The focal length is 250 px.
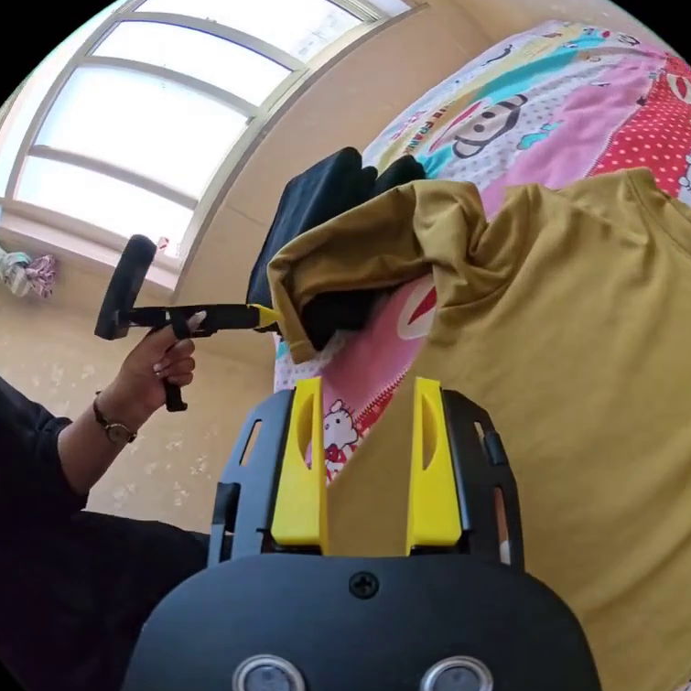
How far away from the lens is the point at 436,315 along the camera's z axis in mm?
232

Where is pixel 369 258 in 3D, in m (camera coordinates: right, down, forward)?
(0.027, -0.104, 0.298)

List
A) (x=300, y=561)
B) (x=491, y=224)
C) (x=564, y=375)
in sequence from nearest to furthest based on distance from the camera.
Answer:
1. (x=300, y=561)
2. (x=564, y=375)
3. (x=491, y=224)

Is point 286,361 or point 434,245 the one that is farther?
point 286,361

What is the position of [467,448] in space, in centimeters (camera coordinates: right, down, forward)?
(4.1, 3.4, 7.4)

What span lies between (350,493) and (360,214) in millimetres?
300

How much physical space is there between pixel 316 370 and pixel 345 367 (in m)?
0.061

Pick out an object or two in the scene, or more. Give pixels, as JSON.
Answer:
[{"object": "blown-out window", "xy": [153, 124]}]

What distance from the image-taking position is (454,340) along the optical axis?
0.219 meters

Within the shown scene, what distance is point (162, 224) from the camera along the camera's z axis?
3.146 feet

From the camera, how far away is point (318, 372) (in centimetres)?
36.3

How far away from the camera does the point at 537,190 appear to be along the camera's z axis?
0.182 m

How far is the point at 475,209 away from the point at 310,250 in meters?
0.183

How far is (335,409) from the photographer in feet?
1.007

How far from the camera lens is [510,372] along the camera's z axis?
16.9 centimetres

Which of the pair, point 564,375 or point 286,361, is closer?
point 564,375

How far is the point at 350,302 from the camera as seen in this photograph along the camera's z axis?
33.2 centimetres
